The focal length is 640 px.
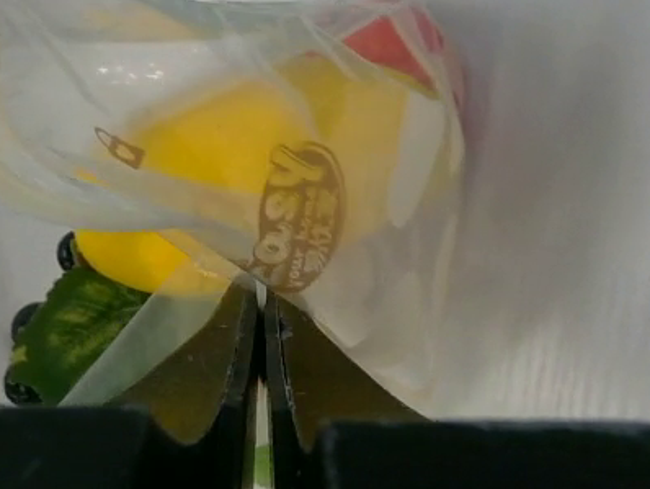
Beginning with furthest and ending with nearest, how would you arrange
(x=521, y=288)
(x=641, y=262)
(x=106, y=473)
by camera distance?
(x=521, y=288)
(x=641, y=262)
(x=106, y=473)

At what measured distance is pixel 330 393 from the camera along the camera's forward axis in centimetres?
8.3

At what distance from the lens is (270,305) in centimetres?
12.0

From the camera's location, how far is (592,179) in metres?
0.236

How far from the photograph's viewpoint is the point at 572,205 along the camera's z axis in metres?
0.240

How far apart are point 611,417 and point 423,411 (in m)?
0.070

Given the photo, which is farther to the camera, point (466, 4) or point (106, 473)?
point (466, 4)

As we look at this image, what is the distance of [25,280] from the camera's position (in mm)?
398

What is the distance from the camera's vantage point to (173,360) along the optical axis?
93 millimetres

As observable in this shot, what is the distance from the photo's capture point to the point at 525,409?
249 mm

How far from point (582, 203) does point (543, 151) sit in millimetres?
24

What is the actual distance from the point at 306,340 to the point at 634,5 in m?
0.196

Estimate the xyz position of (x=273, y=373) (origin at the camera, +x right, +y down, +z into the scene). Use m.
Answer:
(-0.008, 0.018, 0.094)

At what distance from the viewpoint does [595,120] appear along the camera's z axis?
0.236m

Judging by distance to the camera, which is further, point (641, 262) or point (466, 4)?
point (466, 4)

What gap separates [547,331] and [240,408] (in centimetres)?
19.0

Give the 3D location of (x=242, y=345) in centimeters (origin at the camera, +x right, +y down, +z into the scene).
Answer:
(-1.3, 1.6, 10.0)

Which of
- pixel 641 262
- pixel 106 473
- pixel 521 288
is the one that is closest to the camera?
pixel 106 473

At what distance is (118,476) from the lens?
0.105 ft

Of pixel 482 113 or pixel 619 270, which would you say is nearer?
pixel 619 270

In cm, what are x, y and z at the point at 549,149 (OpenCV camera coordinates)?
(8.4, -3.6, 24.4)

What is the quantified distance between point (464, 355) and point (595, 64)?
0.395 ft

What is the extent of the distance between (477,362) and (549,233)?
0.057 metres
